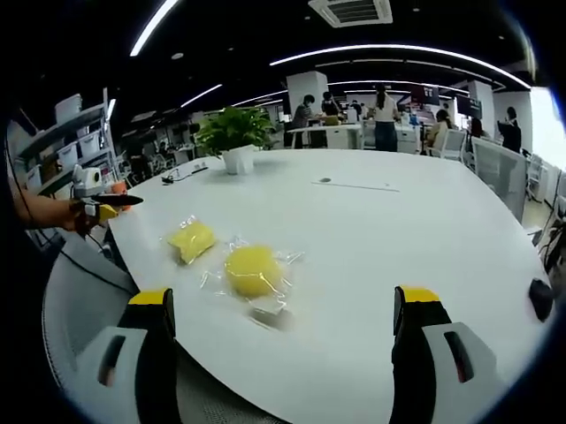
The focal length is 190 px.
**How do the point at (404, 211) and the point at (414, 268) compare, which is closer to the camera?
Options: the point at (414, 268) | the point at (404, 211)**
the point at (414, 268)

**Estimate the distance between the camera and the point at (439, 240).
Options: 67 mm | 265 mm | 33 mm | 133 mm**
265 mm

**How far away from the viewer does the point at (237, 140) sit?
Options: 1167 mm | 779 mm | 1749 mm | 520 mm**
779 mm

